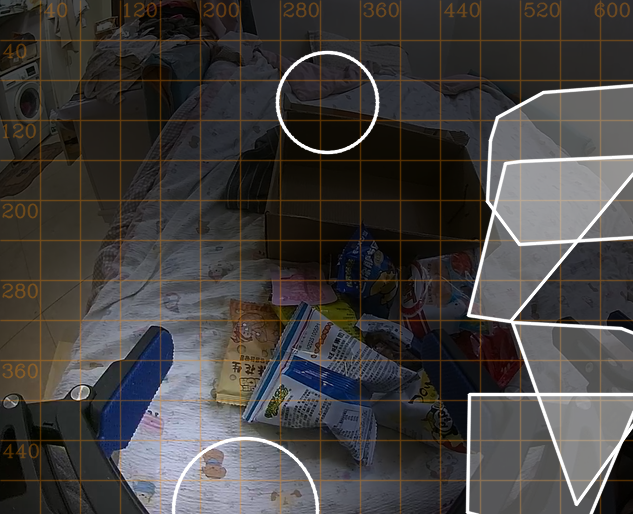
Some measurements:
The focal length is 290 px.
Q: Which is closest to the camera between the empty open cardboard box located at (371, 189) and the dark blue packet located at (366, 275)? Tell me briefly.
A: Going with the dark blue packet.
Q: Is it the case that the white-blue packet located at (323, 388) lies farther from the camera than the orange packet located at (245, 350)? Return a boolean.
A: False
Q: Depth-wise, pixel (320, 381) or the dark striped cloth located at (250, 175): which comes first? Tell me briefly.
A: Going with pixel (320, 381).
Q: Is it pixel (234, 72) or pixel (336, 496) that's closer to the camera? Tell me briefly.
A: Pixel (336, 496).
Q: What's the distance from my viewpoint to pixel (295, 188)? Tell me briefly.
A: Estimated at 43 centimeters.
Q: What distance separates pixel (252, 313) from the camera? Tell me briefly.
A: 28 centimeters from the camera.
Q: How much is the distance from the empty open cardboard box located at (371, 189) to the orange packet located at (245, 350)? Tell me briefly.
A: Around 32 centimeters.
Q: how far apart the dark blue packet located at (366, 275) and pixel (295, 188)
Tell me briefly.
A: Somewhere around 22 centimeters.
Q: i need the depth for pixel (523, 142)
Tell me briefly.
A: About 86 centimeters from the camera.
